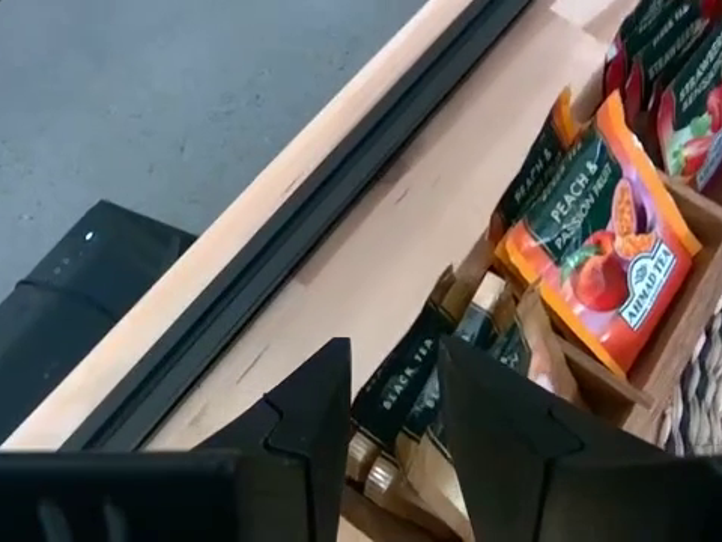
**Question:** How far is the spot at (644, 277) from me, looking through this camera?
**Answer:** 0.169 meters

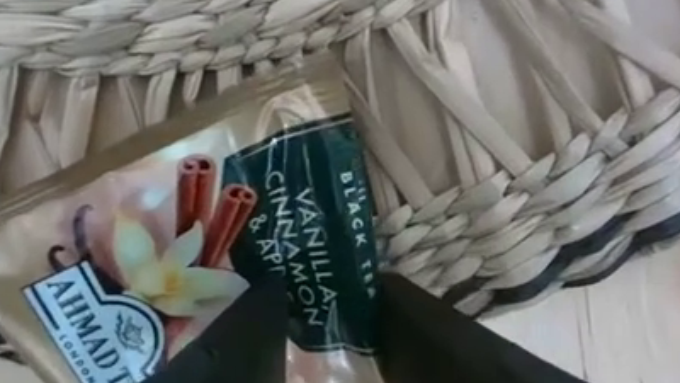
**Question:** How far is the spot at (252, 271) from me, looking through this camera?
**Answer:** 0.093 meters

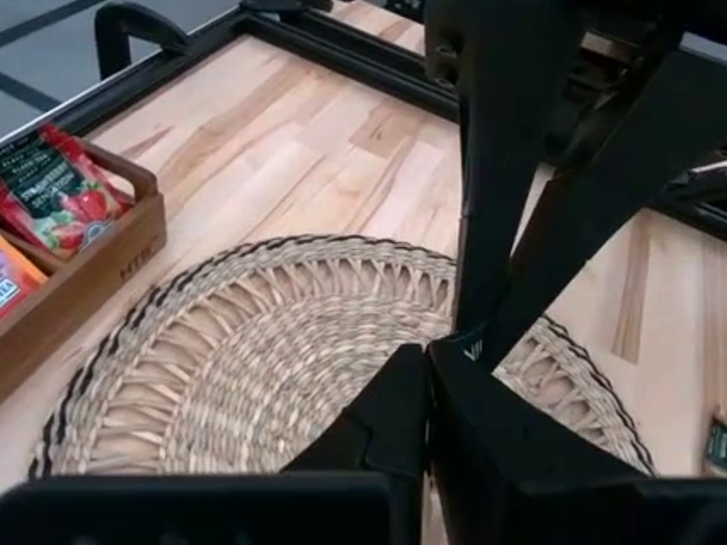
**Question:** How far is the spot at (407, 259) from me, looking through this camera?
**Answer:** 0.440 meters

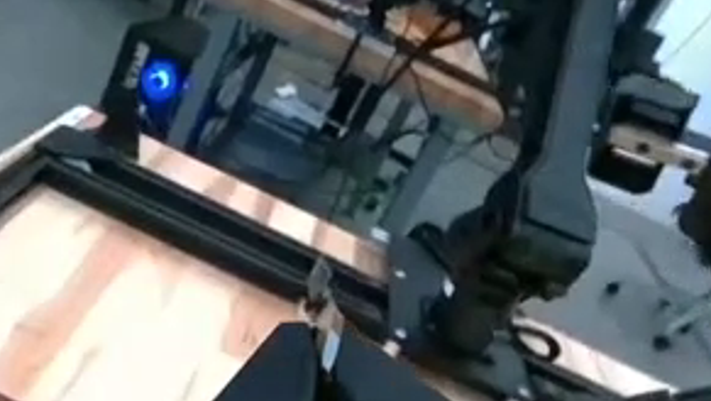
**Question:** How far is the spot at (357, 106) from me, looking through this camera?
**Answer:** 3.261 meters

